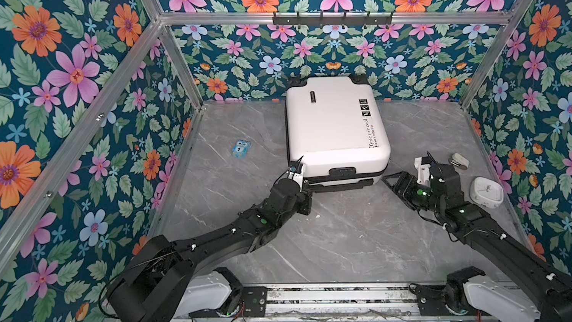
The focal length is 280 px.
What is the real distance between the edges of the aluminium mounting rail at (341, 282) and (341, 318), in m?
0.083
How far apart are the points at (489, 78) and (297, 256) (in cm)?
98.0
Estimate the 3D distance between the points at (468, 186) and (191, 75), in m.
1.137
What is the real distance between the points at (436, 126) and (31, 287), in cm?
125.1
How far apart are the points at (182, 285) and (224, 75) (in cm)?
87.6
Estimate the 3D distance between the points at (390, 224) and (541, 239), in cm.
46.0
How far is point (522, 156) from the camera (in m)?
0.931
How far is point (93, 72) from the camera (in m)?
0.712
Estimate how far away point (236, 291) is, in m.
0.656
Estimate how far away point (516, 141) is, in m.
0.960
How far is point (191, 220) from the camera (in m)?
0.900
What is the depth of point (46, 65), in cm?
58.5
